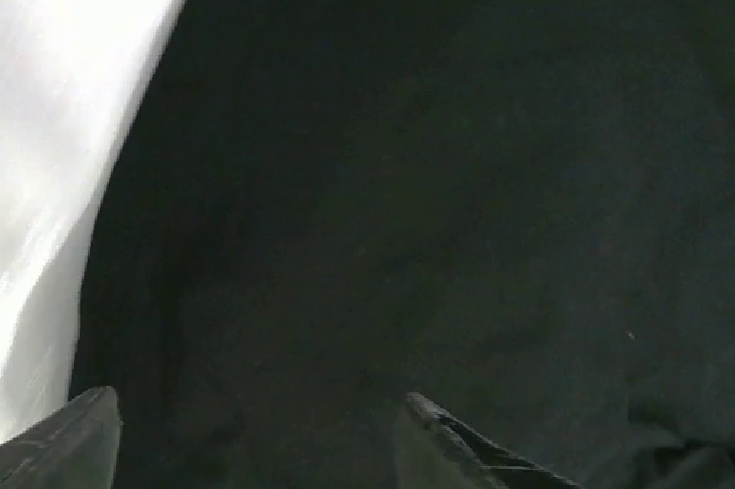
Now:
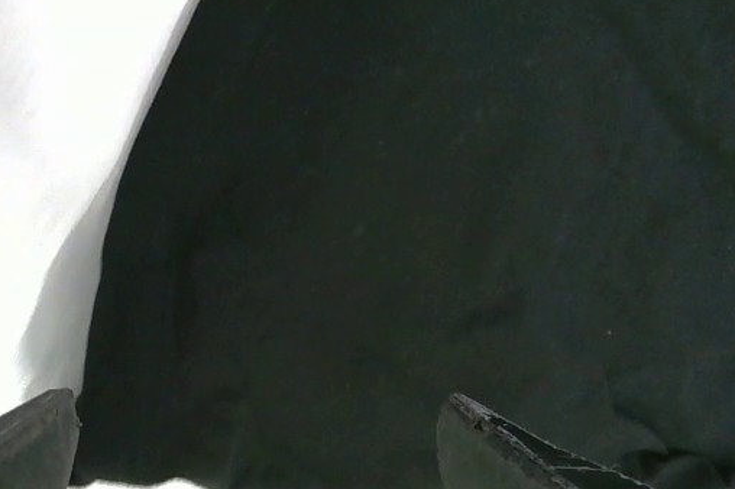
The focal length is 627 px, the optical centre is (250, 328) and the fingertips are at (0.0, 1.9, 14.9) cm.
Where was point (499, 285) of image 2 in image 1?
[523, 301]
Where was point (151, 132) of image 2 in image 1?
[130, 159]
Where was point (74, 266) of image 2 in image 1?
[50, 307]
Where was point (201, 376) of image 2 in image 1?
[190, 424]
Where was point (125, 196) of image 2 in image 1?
[103, 231]
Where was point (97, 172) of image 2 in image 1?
[76, 199]
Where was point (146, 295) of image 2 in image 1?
[131, 336]
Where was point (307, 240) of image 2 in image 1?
[305, 267]
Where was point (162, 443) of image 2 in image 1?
out of view
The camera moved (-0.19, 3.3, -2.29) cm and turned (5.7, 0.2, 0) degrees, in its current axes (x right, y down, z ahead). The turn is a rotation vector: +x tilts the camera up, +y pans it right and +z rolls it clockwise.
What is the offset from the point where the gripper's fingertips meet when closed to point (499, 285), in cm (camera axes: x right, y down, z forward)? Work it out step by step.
In image 1: (523, 301)
Lens distortion: small
With the camera's turn undone = (523, 301) rotated by (-5.7, -0.2, 0) degrees = (521, 363)
Parallax in y = 363 - 285 = 78 px
Pixels from centre = 363 - 328 = 35 px
Depth = (focal length * move down - pixels from centre * move ahead) / parallax = (627 * 3.3 - 35 * (-2.29)) / 78 = (2069.1 - (-80.15)) / 78 = 2149.25 / 78 = 27.6 cm
Right of the camera = (x - centre x) * depth / focal length = (499 - 250) * 27.6 / 627 = 11.0 cm
Down from the camera = (y - centre y) * depth / focal length = (285 - 328) * 27.6 / 627 = -1.9 cm
From the fingertips = (right, down, depth) - fingertips = (11.0, -1.9, 27.6) - (0.0, 1.9, 14.9) = (11.0, -3.8, 12.7) cm
Between the fingers? no
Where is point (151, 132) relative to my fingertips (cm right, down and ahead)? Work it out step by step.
In image 1: (130, 159)
Lens distortion: small
With the camera's turn undone = (130, 159) rotated by (-5.7, -0.2, 0) degrees = (130, 224)
Parallax in y = 224 - 132 = 92 px
Pixels from centre = 224 - 328 = -104 px
Depth = (focal length * move down - pixels from centre * move ahead) / parallax = (627 * 3.3 - (-104) * (-2.29)) / 92 = (2069.1 - 238.16) / 92 = 1830.94 / 92 = 19.9 cm
Right of the camera = (x - centre x) * depth / focal length = (151 - 250) * 19.9 / 627 = -3.1 cm
Down from the camera = (y - centre y) * depth / focal length = (132 - 328) * 19.9 / 627 = -6.2 cm
From the fingertips = (right, down, depth) - fingertips = (-3.1, -6.2, 19.9) - (0.0, 1.9, 14.9) = (-3.1, -8.1, 5.0) cm
Between the fingers? no
